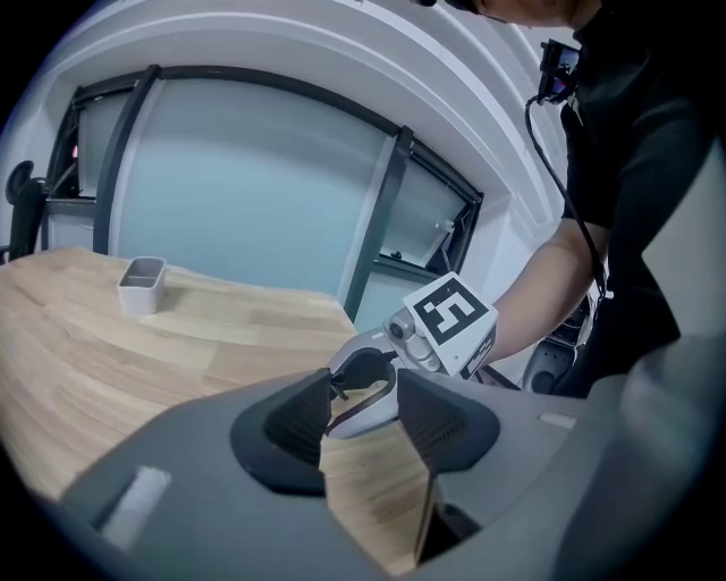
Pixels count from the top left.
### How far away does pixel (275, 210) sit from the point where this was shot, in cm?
83.8

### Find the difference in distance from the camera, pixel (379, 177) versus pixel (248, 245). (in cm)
15.2

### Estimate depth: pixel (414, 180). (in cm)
114.0

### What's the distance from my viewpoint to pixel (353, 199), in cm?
98.0

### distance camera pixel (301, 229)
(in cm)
92.5

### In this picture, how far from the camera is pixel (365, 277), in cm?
105.3

